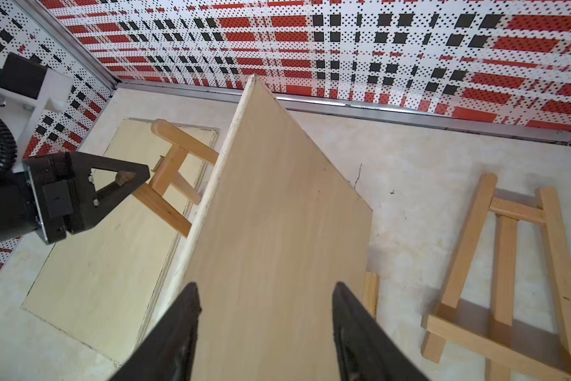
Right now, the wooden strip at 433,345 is 38 centimetres from the gripper tips.
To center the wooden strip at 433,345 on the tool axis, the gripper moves 23 centimetres right and 27 centimetres down.
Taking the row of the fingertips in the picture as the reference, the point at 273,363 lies below it.
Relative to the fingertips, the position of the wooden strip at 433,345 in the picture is lower.
